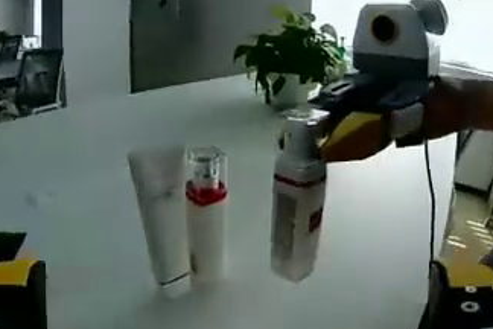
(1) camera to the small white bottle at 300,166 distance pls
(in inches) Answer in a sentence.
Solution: From the lens, the small white bottle at 300,166 is about 7.5 in away.
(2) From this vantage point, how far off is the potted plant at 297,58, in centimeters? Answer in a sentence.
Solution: The potted plant at 297,58 lies at roughly 104.6 cm from the camera.
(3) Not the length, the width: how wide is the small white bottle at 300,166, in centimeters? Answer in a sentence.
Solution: The width of the small white bottle at 300,166 is 3.3 cm.
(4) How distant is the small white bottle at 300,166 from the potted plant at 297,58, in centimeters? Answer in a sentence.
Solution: The direct distance between the potted plant at 297,58 and the small white bottle at 300,166 works out to 90.1 cm.
